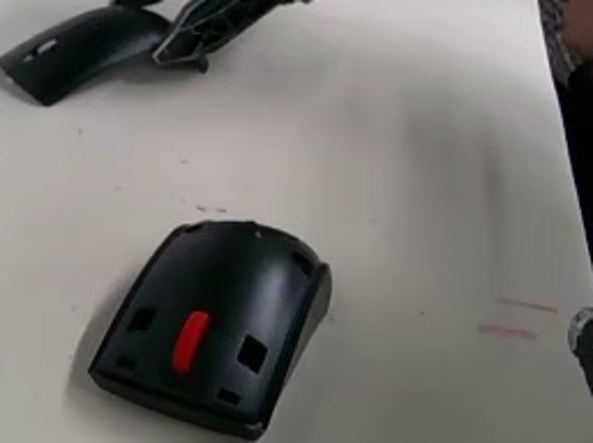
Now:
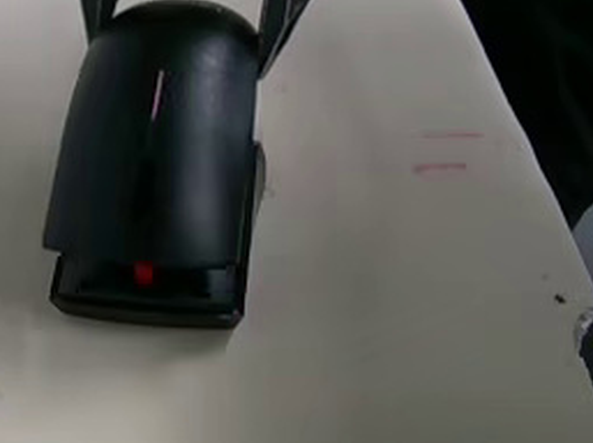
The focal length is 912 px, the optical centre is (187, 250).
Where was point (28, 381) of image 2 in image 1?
[52, 442]
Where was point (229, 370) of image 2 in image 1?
out of view
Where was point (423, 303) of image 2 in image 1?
out of view
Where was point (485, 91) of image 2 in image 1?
[574, 269]
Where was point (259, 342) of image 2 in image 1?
out of view
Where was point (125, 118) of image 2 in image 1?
moved
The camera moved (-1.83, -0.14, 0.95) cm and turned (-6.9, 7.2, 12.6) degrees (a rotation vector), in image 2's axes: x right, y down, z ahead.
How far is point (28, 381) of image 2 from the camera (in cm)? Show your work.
In image 1: (52, 442)
Lens distortion: small
With the camera's turn undone = (52, 442) rotated by (6.9, -7.2, -12.6) degrees = (-29, 371)
Parallax in x = -29 − 28 = -57 px
Pixels from centre = -29 − 187 = -216 px
Depth = (focal length × move right − pixels from centre × move ahead) ÷ parallax = (912 × (-1.83) − (-216) × 0.95) ÷ (-57) = (-1668.96 − (-205.2)) ÷ (-57) = -1463.76 ÷ (-57) = 25.7 cm
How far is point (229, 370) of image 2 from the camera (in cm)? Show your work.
In image 1: out of view, so can't triangulate
Depth ≈ 25.9 cm
